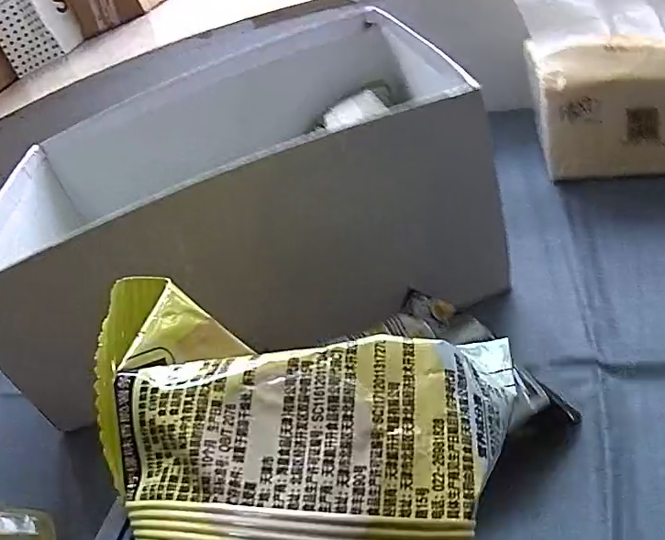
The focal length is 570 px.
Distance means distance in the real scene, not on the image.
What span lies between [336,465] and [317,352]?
20 mm

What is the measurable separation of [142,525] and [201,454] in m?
0.016

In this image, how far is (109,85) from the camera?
52.2cm

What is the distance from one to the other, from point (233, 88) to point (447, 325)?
0.260 m

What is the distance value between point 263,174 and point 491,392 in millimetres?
167

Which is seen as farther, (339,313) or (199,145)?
(199,145)

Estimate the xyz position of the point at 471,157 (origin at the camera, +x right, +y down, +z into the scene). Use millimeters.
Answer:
(63, -53, 250)

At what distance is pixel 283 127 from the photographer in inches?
17.00

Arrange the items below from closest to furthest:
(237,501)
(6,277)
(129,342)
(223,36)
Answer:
(237,501) < (129,342) < (6,277) < (223,36)

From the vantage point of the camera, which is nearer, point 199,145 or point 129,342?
point 129,342

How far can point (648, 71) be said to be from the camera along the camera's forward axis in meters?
0.300

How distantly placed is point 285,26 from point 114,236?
0.988ft

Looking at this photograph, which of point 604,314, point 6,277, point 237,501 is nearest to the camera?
point 237,501

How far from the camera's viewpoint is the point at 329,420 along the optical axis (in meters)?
0.085

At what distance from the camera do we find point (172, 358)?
102 mm

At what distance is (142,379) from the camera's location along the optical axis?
0.094 metres

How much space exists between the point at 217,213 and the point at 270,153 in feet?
0.118

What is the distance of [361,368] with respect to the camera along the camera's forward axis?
0.090 meters

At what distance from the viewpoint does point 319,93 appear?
0.420 m

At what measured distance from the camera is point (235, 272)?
26.6 cm

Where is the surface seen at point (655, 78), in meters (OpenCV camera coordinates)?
(0.201, -0.126, 0.297)

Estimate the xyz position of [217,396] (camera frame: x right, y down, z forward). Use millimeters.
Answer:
(-19, 21, 90)

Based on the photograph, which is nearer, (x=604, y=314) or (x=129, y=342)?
(x=129, y=342)
